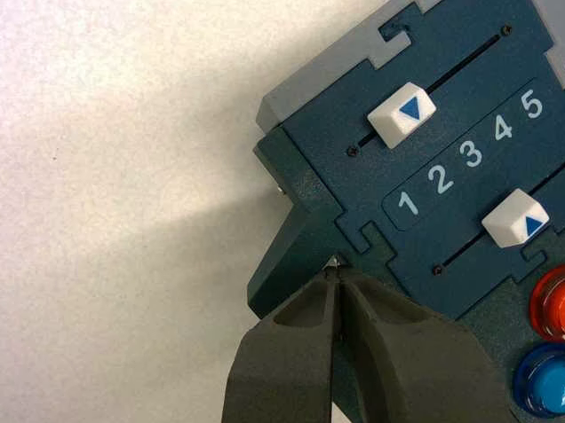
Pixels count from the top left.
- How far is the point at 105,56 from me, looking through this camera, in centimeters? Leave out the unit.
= 19.8
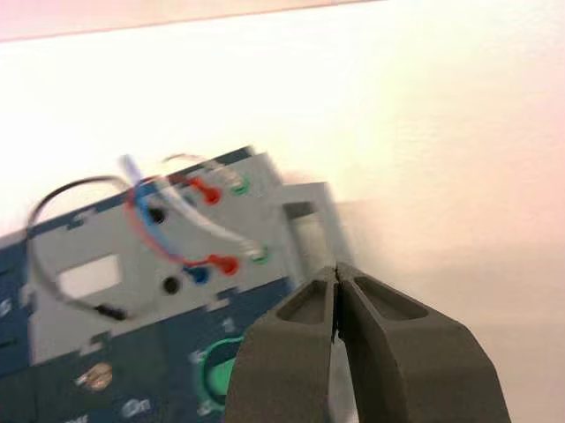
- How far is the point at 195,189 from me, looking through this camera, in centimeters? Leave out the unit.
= 29.7
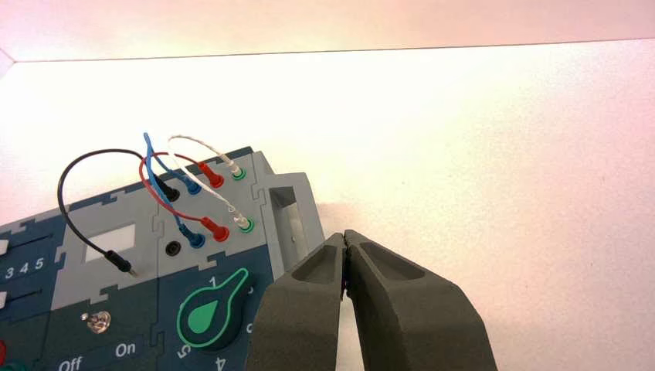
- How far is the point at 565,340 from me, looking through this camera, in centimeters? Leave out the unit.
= 27.7
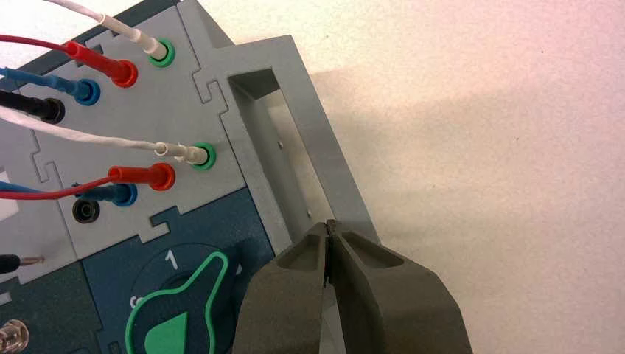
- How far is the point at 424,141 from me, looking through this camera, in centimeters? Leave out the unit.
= 21.6
